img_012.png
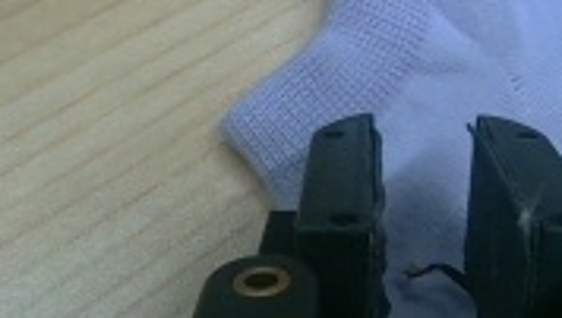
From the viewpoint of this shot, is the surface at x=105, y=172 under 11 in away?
yes
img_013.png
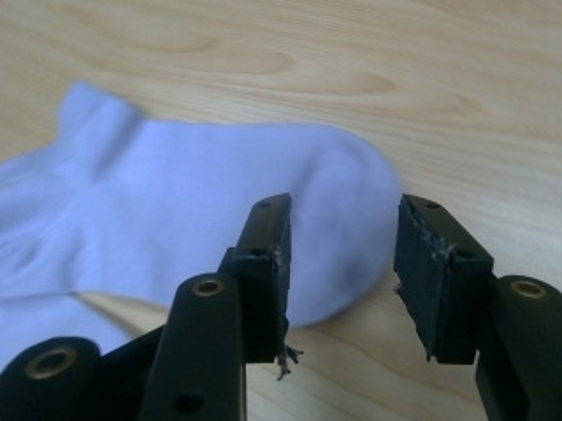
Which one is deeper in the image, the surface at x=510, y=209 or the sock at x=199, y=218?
the sock at x=199, y=218
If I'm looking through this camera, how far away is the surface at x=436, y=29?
around 6.9 in
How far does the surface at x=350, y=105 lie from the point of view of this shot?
around 6.6 in
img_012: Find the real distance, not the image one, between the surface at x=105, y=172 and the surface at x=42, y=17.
around 1.4 in
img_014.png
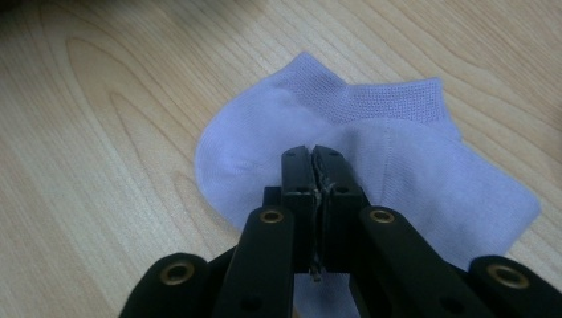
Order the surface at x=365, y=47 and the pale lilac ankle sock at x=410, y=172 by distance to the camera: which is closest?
the pale lilac ankle sock at x=410, y=172
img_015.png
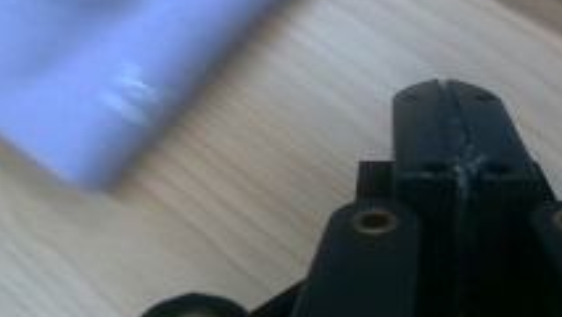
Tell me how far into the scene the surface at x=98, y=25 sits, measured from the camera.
around 6.0 in
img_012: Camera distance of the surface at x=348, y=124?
around 3.6 in
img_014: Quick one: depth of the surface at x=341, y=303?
around 3.3 in
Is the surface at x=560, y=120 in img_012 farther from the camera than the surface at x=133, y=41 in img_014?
no
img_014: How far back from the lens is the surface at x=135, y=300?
around 2.0 in
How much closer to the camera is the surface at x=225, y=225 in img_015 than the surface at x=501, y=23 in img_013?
1.4 in
